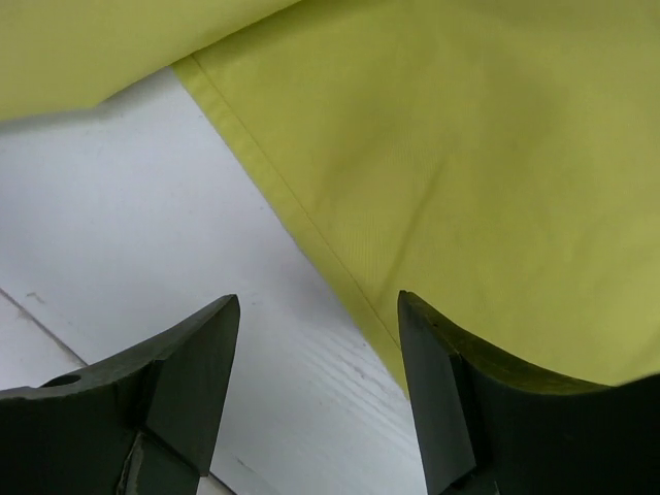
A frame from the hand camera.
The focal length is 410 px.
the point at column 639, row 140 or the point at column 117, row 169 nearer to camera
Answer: point at column 639, row 140
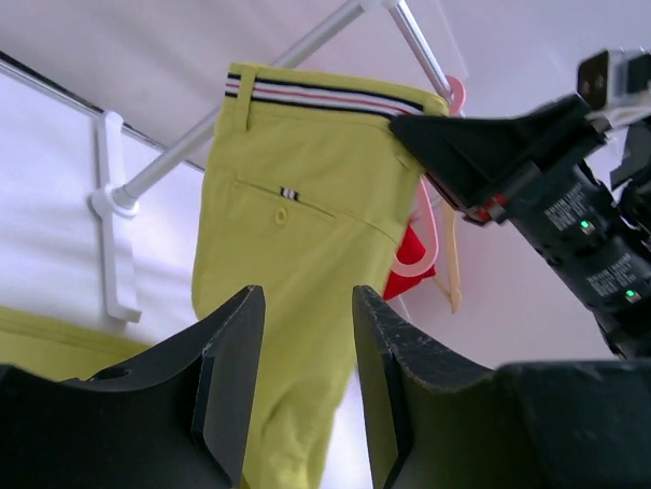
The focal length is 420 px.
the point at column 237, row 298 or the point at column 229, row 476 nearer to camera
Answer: point at column 229, row 476
